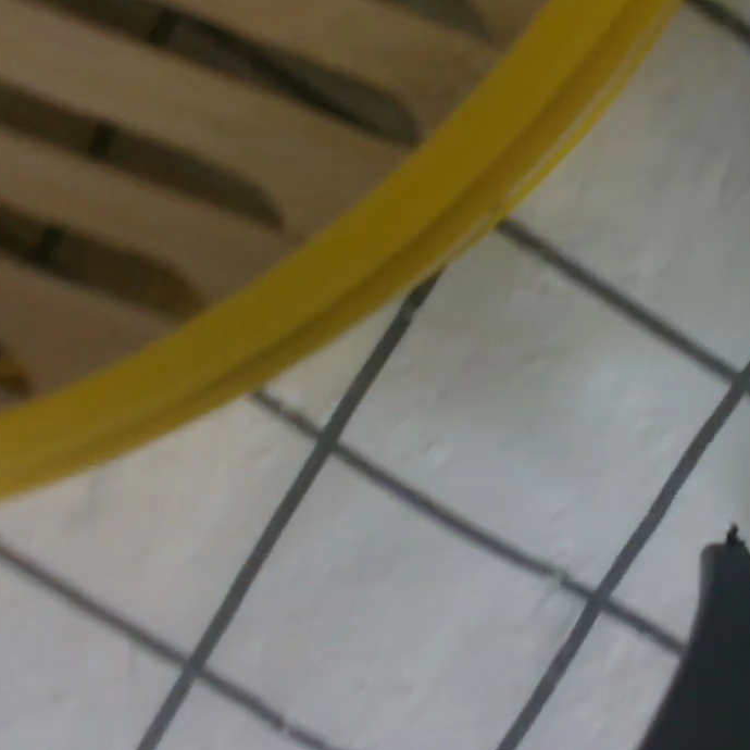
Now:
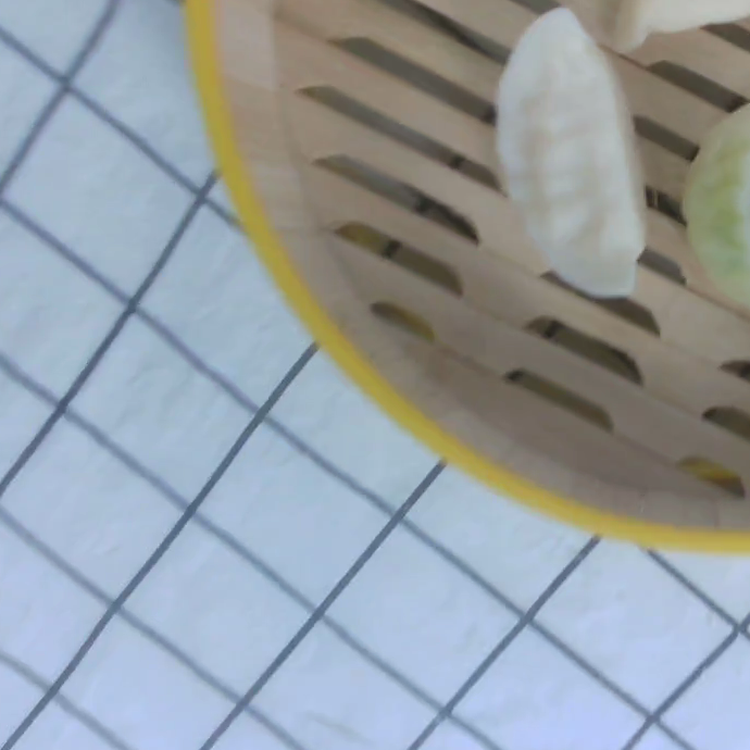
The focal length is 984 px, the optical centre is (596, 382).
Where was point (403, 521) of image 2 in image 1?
out of view
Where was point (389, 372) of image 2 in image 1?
out of view
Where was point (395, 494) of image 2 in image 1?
out of view
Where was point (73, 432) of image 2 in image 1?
out of view
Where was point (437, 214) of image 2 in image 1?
out of view
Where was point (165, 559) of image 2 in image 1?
out of view
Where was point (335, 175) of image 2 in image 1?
out of view
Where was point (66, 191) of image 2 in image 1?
out of view
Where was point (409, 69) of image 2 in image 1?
out of view
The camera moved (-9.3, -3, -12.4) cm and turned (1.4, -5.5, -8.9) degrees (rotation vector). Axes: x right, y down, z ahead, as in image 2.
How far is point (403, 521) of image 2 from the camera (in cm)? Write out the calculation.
Same point in image 1: out of view, so can't triangulate
Depth ~ 29.4 cm
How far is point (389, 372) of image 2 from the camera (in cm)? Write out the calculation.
Same point in image 1: out of view, so can't triangulate
Depth ~ 23.0 cm
